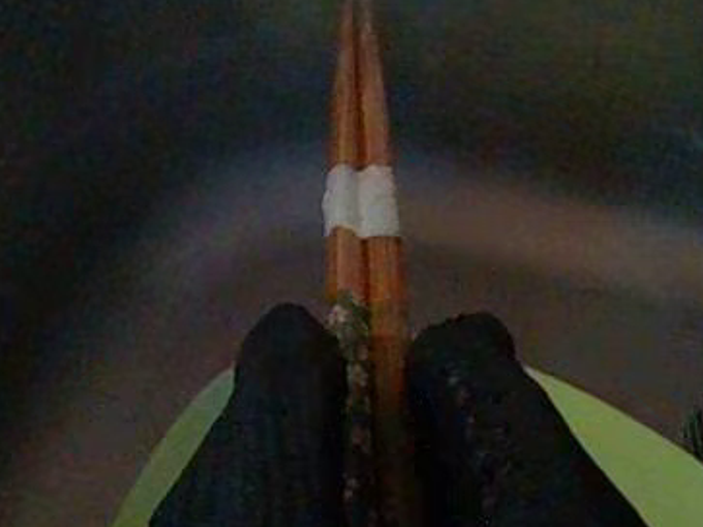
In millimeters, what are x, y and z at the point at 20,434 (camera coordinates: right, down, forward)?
(-96, 50, 221)

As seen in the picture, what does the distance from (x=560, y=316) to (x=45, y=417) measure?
183mm

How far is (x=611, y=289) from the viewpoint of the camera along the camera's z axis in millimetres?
302

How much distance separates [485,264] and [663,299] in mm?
69

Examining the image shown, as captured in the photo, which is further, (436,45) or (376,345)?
(436,45)

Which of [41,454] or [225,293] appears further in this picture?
[225,293]

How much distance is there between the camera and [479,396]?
0.240 ft

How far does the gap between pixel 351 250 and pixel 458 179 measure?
0.665 ft

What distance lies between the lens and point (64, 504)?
0.731ft

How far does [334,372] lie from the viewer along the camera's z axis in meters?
0.085

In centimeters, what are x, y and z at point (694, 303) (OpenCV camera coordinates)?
(13.0, 1.5, 30.0)

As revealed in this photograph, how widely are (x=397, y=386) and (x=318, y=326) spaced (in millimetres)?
12

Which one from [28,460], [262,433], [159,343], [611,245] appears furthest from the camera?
[611,245]

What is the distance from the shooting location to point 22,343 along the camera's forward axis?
0.745 feet

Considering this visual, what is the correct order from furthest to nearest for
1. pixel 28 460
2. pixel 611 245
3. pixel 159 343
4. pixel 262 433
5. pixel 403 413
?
pixel 611 245, pixel 159 343, pixel 28 460, pixel 403 413, pixel 262 433

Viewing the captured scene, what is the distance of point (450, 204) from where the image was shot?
0.312 meters

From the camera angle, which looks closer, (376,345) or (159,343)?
(376,345)

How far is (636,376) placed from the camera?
27.9 cm

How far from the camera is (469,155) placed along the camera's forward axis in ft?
1.025

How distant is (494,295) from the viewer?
295 mm

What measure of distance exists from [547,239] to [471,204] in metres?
0.033

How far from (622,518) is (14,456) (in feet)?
0.650

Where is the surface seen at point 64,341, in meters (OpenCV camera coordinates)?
(-0.090, 0.025, 0.240)
